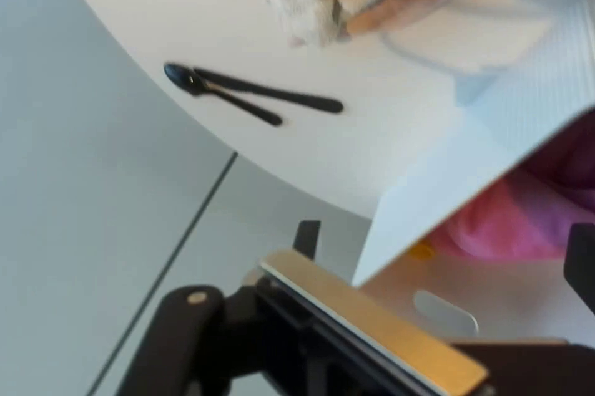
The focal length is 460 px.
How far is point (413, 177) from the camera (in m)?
0.550
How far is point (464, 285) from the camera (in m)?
0.639
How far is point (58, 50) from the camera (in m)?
1.188
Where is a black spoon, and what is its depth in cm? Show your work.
Position in the image: (183, 77)
Edges: (164, 68), (275, 126)
Span in pixels = sqrt((275 - 164)^2 + (126 - 68)^2) = 125 px
Real span ≈ 15.0 cm
Distance from the camera = focal length * real span / span in pixels = 460 * 15.0 / 125 = 55.2 cm
